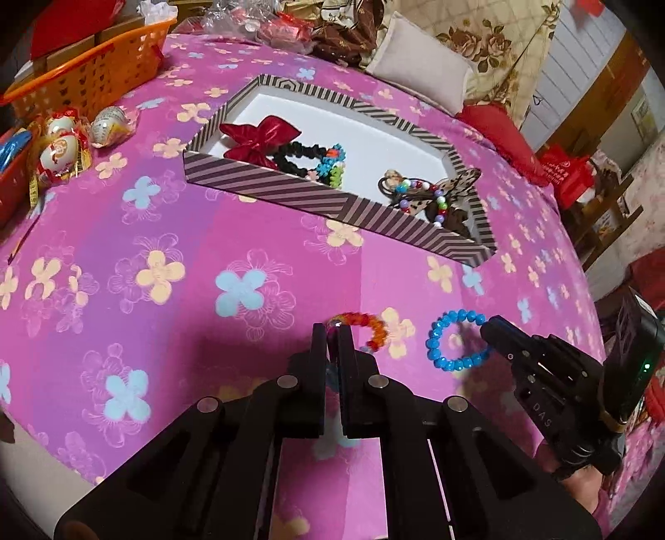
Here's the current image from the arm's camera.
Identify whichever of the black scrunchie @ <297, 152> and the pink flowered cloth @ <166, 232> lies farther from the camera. black scrunchie
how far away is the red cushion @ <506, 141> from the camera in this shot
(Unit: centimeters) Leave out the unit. 63.9
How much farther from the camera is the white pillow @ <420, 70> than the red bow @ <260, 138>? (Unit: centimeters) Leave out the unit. 44.6
